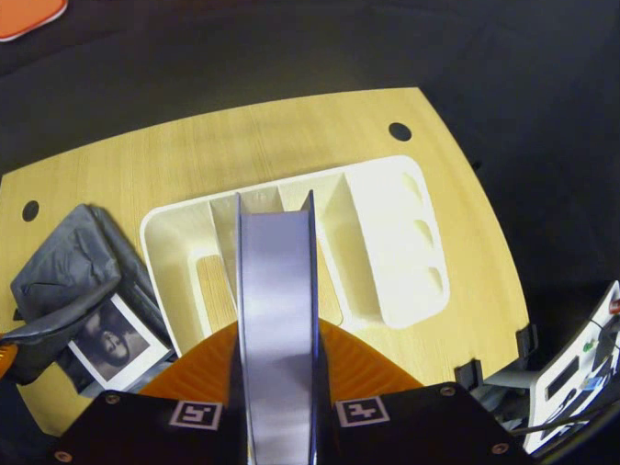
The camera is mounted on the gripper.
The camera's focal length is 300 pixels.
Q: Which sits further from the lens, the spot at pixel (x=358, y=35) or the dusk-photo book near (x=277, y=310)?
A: the spot at pixel (x=358, y=35)
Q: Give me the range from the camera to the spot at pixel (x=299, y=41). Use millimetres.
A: 418mm
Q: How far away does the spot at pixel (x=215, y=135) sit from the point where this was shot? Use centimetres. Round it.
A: 58cm
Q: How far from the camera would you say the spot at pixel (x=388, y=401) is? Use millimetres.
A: 73mm
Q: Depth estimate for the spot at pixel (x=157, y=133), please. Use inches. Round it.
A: 22in
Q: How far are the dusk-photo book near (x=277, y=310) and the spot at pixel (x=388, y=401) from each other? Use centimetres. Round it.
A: 6cm
